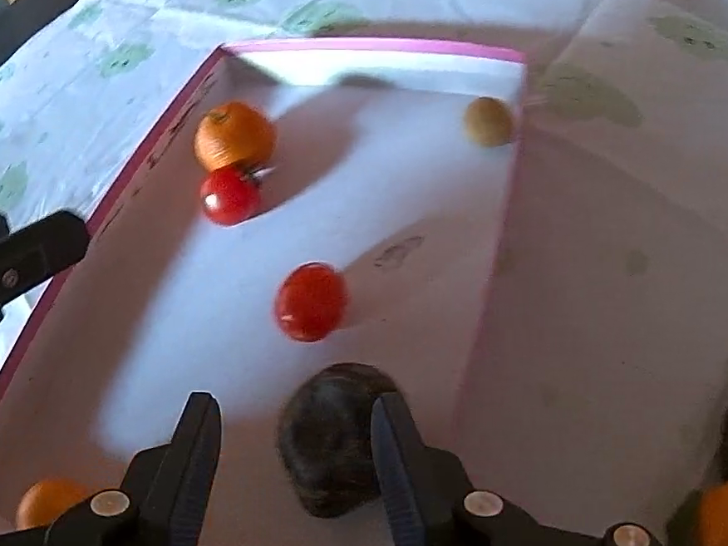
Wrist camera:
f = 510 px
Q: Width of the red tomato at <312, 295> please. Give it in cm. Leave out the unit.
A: 2.5
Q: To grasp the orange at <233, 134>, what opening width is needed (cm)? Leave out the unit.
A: 4.0
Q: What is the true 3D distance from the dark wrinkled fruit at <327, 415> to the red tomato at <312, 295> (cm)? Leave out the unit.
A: 4.9
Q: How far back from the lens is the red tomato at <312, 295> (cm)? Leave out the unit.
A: 18.7
